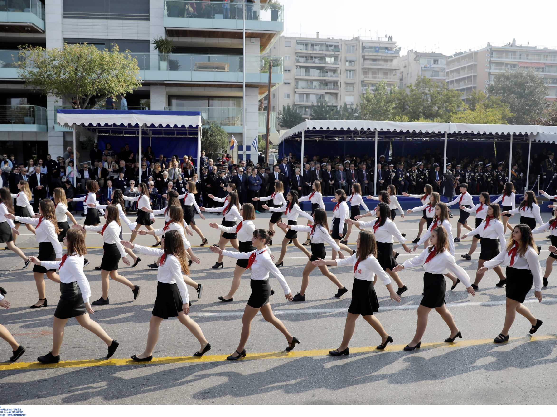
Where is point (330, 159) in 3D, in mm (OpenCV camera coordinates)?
(2632, -2482, 24490)

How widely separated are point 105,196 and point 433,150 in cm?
1691

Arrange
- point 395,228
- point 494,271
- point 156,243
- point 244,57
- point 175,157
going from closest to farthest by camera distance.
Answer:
point 395,228, point 494,271, point 156,243, point 175,157, point 244,57

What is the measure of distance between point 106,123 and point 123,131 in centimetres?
379

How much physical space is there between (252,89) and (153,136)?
36.4 feet

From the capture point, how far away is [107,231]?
24.1ft

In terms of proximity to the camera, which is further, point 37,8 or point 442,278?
point 37,8

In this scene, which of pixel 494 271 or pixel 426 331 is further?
pixel 494 271

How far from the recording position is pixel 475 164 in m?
24.1

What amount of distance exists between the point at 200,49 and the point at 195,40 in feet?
2.99

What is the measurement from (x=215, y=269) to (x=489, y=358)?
5615 mm

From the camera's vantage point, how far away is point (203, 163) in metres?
20.7

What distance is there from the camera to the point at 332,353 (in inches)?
221

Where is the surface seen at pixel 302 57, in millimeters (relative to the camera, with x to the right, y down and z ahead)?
(3787, -24529, 77707)

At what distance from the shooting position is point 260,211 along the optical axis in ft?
61.1

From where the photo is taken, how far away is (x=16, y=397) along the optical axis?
4495mm

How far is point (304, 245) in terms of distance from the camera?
1194cm

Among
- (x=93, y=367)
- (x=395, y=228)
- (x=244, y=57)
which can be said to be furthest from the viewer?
(x=244, y=57)

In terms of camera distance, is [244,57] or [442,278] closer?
[442,278]

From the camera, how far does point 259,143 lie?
43.6 meters

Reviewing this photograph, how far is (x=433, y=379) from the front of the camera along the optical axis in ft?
16.6

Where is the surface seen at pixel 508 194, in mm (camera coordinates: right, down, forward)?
(5654, -356, 11895)

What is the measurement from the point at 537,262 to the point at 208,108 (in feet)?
81.9
